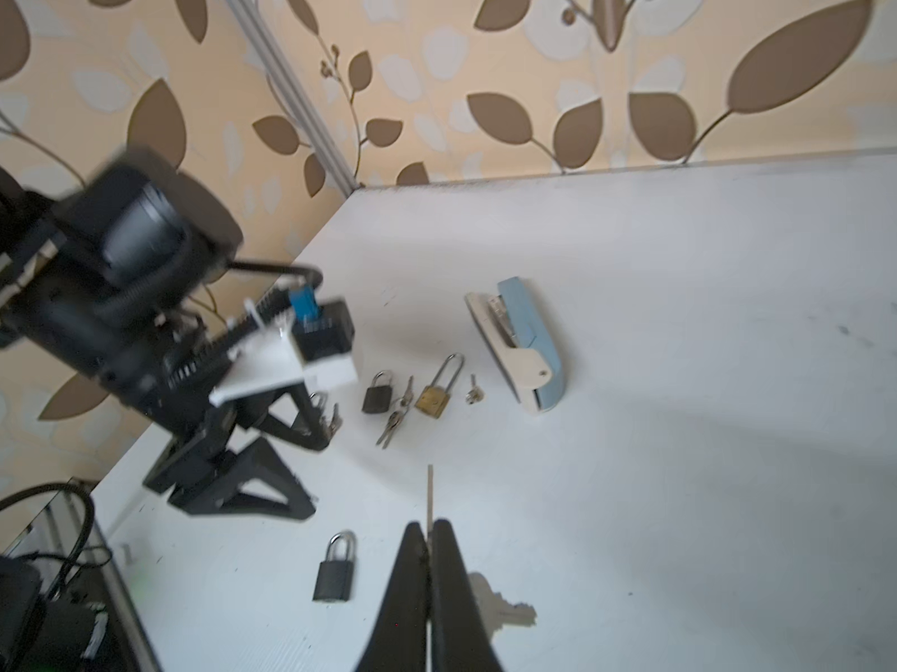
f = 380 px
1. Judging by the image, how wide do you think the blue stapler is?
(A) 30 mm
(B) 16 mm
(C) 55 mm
C
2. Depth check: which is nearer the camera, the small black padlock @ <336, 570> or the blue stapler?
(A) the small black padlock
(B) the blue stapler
A
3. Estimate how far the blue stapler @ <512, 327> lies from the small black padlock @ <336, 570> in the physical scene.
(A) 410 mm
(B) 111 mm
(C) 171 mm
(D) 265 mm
D
